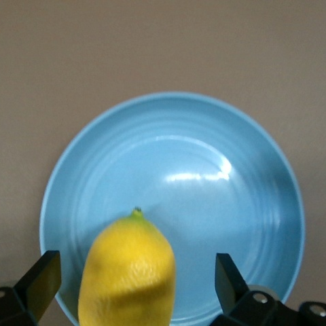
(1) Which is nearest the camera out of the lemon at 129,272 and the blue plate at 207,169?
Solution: The lemon
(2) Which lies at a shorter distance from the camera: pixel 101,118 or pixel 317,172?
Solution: Pixel 101,118
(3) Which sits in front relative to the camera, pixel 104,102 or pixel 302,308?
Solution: Pixel 302,308
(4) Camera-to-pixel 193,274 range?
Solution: Approximately 20.6 cm
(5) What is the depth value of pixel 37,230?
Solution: Approximately 19.6 cm
